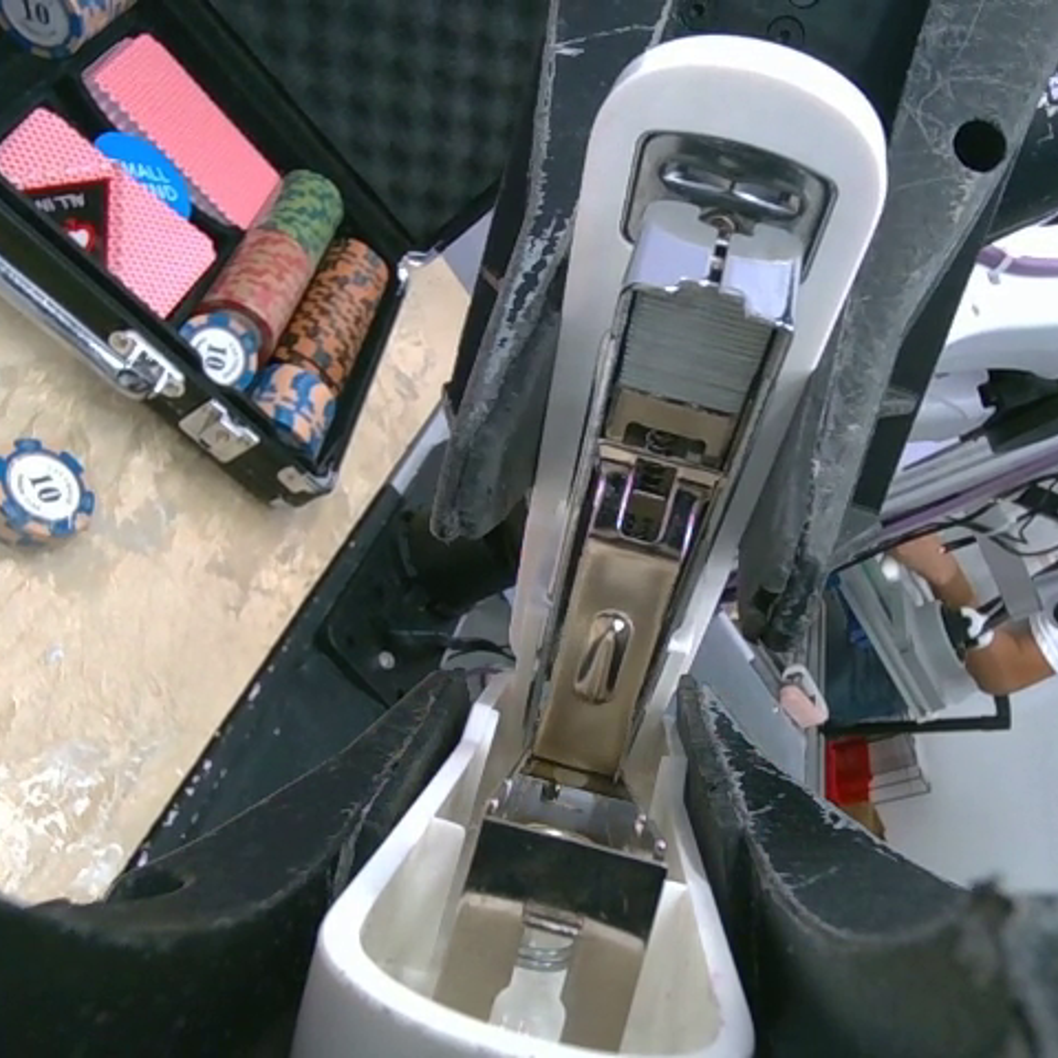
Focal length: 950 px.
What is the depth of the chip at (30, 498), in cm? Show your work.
True span ~ 3.7 cm
Edge pixels: (10, 453), (51, 545)
Span in the image = sqrt((51 - 10)**2 + (545 - 453)**2) = 101 px
Depth = focal length * true span / span in the image = 950 * 3.7 / 101 = 34.8 cm
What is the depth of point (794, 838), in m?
0.078
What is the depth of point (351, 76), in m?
0.553
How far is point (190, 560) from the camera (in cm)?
42.4
